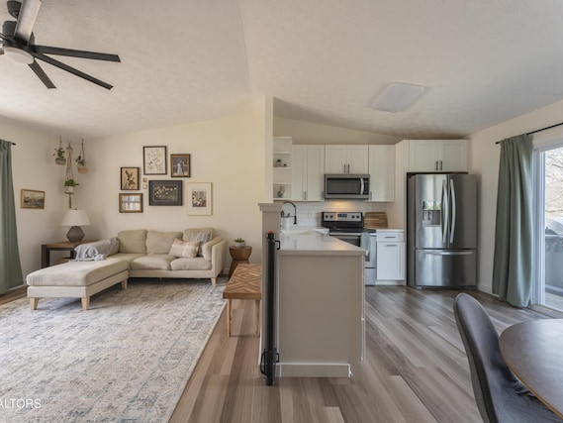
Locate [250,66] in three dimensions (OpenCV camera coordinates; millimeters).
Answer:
(-360, -1655, 2969)

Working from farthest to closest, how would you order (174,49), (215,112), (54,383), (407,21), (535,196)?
(215,112), (535,196), (174,49), (407,21), (54,383)

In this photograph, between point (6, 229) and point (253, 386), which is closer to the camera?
point (253, 386)

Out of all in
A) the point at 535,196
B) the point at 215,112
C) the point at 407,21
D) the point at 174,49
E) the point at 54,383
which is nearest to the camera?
the point at 54,383

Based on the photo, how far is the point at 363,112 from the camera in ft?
13.0

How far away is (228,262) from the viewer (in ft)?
15.6

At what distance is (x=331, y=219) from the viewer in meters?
4.71

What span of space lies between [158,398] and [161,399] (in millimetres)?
24

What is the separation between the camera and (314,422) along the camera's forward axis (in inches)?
57.5

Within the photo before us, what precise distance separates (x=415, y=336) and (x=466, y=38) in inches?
103

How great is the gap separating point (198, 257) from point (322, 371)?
2940 millimetres

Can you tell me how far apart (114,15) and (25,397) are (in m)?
2.82

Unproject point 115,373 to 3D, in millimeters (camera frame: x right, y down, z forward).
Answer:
(-1204, 1172, 1818)

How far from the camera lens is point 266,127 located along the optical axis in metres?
3.67

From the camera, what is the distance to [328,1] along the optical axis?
6.37 ft

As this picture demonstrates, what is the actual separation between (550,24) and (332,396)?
302cm

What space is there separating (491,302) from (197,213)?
4.63m

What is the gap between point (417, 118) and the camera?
3919 millimetres

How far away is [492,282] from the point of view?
3.74 meters

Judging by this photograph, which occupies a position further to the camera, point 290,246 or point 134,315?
point 134,315

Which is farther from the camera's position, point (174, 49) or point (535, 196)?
point (535, 196)

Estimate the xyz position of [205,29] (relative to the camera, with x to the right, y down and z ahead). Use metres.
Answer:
(-0.71, -1.68, 2.36)

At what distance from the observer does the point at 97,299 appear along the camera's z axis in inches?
130
